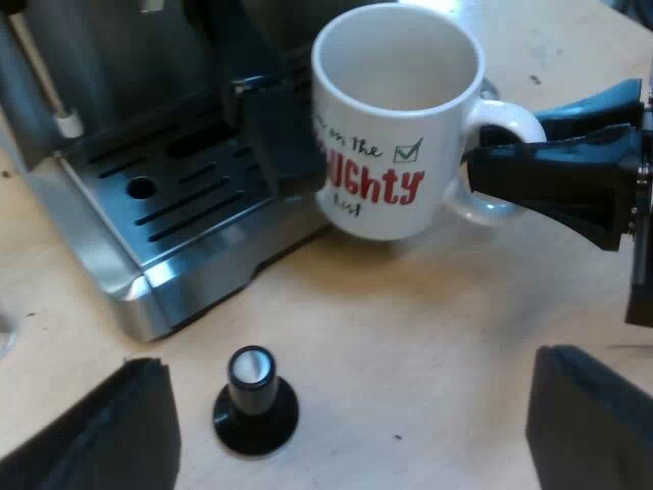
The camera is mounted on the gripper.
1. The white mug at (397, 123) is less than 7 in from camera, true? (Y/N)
N
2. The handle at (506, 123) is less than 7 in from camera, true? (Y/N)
N
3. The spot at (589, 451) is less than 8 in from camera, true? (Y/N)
Y
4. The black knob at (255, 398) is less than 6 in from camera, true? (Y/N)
N
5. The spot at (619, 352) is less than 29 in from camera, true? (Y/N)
Y
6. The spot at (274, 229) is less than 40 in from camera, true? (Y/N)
Y
